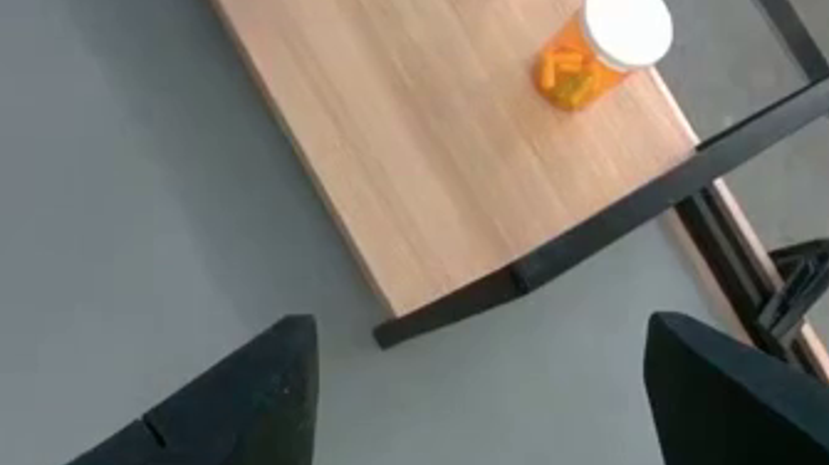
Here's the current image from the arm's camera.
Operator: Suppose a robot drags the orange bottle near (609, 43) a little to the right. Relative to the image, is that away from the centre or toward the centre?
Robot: Away from the centre
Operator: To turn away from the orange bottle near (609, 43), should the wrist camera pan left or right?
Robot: Left
